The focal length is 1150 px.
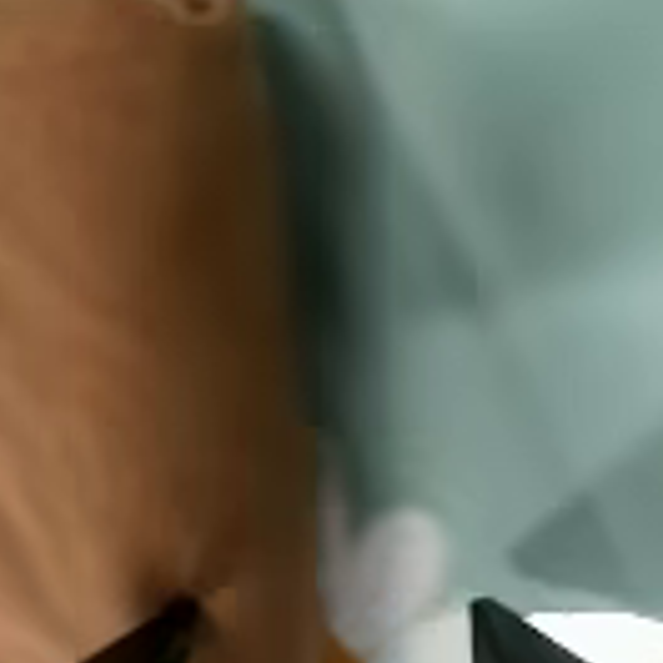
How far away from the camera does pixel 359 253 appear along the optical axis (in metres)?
0.162

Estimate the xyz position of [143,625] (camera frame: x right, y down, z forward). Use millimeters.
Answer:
(-29, 45, 174)

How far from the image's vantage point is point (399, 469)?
0.177 metres

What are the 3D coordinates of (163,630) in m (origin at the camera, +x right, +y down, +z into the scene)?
(-0.026, 0.046, 0.173)

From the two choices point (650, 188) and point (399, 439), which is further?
point (399, 439)

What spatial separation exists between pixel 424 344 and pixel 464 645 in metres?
0.055

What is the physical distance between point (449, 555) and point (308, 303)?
45 millimetres

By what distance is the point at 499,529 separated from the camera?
0.168 m

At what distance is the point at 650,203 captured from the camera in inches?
5.06

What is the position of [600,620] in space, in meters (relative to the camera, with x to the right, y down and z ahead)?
(0.038, 0.041, 0.162)

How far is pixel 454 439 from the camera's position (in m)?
0.166

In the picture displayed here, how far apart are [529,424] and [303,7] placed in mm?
62

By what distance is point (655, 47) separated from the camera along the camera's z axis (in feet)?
0.397

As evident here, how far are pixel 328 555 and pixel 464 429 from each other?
0.046 meters

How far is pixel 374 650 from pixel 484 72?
0.362 feet

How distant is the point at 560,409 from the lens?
15.0 cm

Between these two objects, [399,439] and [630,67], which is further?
[399,439]

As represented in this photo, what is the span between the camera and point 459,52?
137 mm

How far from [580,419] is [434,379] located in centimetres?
2.4

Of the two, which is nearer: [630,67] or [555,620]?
[630,67]

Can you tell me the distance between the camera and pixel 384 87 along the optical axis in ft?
0.483
